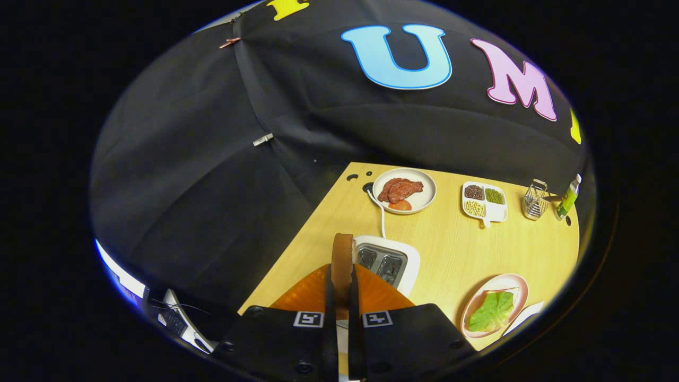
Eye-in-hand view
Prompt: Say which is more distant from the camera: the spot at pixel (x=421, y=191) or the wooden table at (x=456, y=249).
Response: I think the spot at pixel (x=421, y=191).

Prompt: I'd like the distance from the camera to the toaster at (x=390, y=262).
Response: Somewhere near 21.7 cm.

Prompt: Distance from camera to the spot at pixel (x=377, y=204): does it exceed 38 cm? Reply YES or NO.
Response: YES.

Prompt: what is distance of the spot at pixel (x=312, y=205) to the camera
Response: It's about 98.2 cm away.

